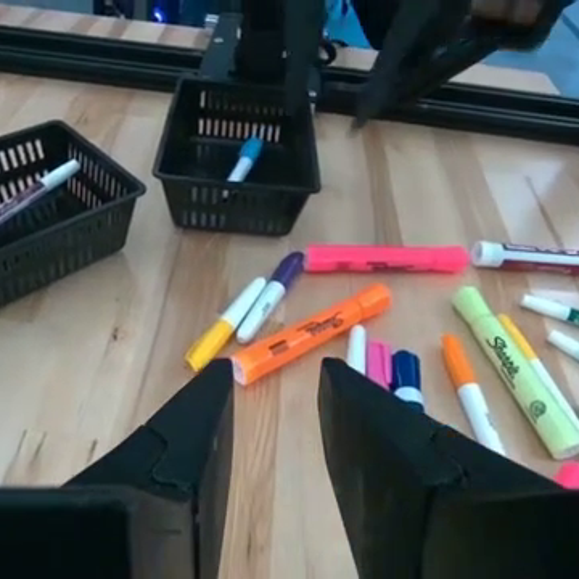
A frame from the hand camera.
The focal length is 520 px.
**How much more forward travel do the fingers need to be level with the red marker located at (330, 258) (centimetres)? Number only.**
25.0

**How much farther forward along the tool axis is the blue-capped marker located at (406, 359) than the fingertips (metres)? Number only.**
0.172

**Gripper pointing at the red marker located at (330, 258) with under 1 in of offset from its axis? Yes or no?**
no

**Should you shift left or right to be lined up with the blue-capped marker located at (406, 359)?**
right

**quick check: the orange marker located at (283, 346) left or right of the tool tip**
right

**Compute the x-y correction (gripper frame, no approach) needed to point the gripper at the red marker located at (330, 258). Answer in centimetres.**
right: 5.7; down: 4.4

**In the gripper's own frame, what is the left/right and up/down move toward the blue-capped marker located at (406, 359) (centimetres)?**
right: 8.9; down: 8.2

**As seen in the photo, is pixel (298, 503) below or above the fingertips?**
below

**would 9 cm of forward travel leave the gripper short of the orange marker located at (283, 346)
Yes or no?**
yes

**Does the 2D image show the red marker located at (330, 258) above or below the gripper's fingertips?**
above

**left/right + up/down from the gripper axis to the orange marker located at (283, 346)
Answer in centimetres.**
right: 1.9; down: 7.5

